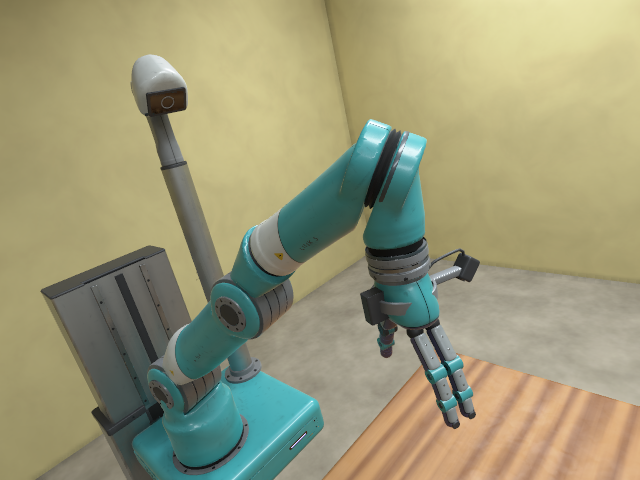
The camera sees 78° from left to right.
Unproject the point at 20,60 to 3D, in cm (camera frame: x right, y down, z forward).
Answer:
(-137.9, -82.7, 181.5)

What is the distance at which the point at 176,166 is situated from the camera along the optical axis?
2.525 ft

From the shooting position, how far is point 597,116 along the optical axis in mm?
2237

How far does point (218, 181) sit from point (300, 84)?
1.056 m

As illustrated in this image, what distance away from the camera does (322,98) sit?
3.205 m

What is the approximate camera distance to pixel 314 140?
125.14 inches

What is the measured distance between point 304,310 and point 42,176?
185.9 cm

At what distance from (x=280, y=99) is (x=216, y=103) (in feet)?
1.793

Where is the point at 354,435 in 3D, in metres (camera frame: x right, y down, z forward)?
(0.159, 0.898, 1.810)

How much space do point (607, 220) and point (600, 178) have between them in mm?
267

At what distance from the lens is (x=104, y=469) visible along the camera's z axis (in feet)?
6.391

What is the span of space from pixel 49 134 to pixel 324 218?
82.34 inches

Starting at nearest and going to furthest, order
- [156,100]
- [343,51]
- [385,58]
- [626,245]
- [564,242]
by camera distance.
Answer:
[156,100]
[626,245]
[564,242]
[385,58]
[343,51]

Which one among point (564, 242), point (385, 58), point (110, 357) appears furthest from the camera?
point (385, 58)

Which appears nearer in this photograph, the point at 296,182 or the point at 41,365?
the point at 41,365

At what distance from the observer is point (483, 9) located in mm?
2415

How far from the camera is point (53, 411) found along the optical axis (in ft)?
6.625

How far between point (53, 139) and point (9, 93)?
24.7 cm

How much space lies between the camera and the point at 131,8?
213.3 centimetres

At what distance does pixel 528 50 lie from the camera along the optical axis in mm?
2339

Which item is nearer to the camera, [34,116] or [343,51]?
[34,116]

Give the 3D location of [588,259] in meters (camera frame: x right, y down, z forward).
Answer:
(1.741, 0.126, 2.555)
